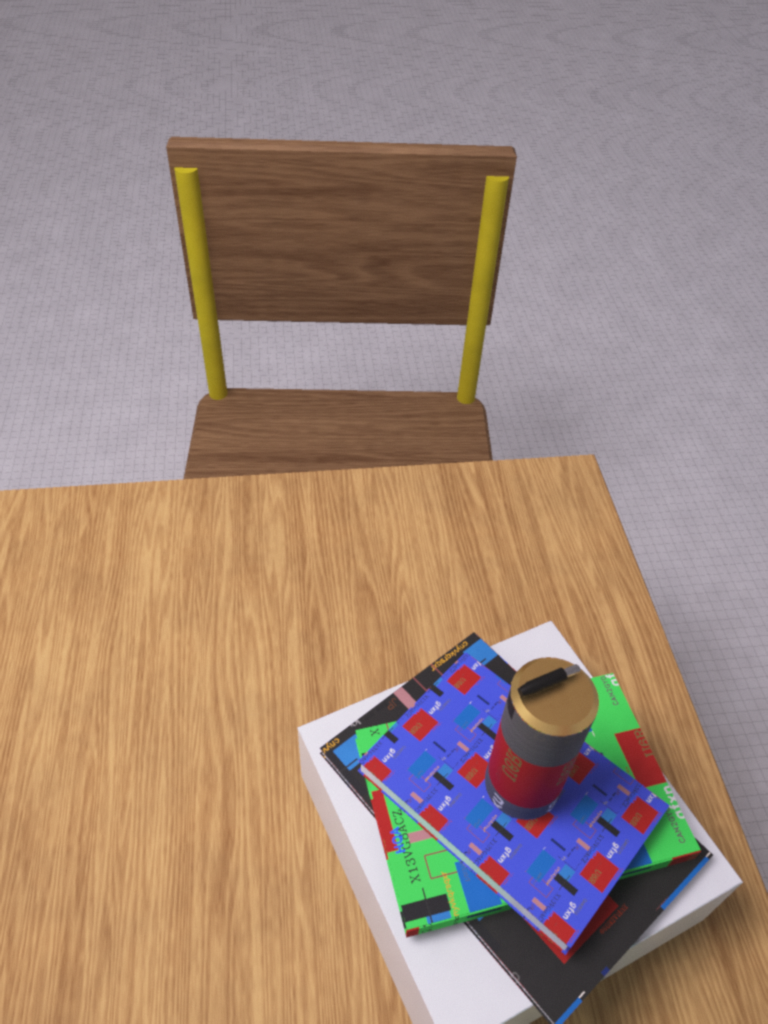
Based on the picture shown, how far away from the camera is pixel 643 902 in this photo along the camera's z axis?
0.595 metres

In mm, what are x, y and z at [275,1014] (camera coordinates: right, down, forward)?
(-80, 370, 631)

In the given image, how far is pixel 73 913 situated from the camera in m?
0.672

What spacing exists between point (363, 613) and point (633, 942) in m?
0.394

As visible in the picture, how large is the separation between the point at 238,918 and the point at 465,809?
0.217 meters

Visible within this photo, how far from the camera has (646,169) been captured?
2797mm

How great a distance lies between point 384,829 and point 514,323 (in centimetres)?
179.6

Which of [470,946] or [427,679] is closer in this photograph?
[470,946]

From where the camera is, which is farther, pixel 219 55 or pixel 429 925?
pixel 219 55

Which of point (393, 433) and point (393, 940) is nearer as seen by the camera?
point (393, 940)

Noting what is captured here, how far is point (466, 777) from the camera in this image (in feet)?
2.021

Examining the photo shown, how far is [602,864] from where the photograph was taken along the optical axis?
579 millimetres

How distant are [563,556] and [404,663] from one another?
222 millimetres

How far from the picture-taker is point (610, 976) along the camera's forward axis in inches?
25.82

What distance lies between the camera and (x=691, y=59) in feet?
11.208

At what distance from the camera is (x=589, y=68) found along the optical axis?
10.895 feet

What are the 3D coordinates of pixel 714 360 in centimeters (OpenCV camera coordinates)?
(82.9, -38.0, 214.8)

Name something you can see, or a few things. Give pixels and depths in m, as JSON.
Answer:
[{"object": "plug", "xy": [547, 680], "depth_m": 0.508}]
